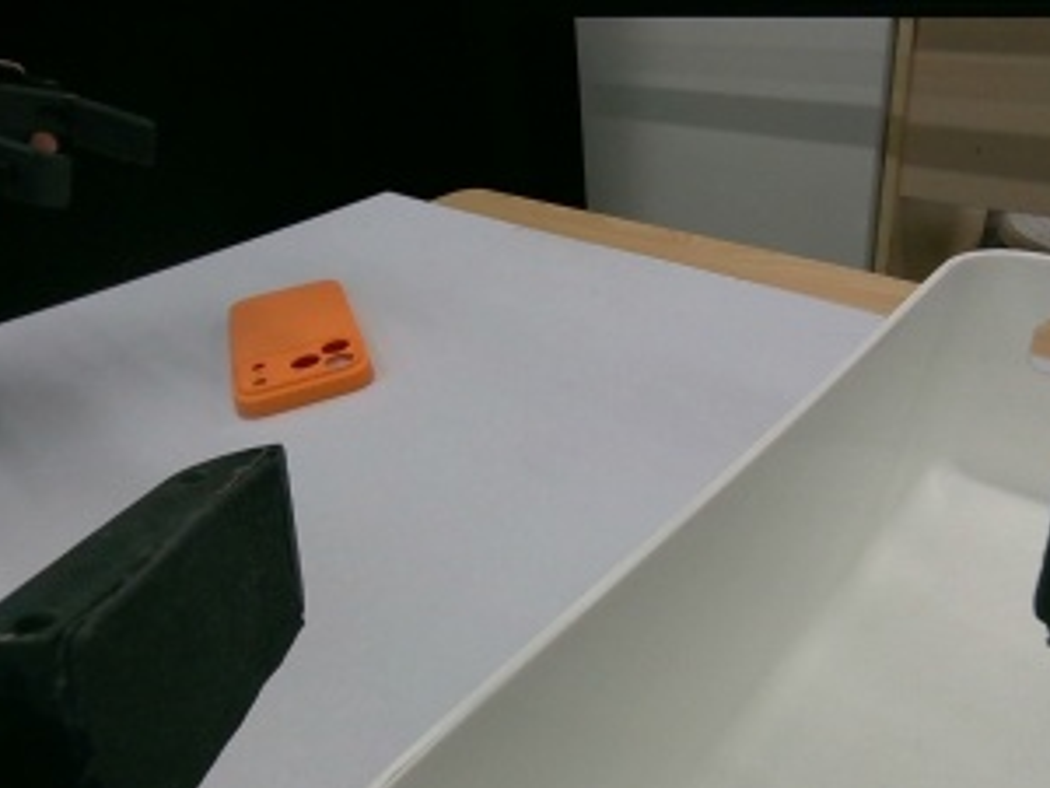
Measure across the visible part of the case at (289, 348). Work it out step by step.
Real size ≈ 7.3 cm
Edges: (232, 363), (357, 331)
Apparent size = √((357 - 232)² + (363 - 331)²) = 129 px
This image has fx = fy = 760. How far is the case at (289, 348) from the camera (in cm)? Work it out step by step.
Distance from the camera = focal length × real size / apparent size = 760 × 7.3 / 129 = 43.0 cm
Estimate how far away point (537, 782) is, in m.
0.15
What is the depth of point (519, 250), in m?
0.58
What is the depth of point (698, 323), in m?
0.45
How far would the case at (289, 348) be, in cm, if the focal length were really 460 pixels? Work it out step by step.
Distance from the camera = focal length × real size / apparent size = 460 × 7.3 / 129 = 26.0 cm
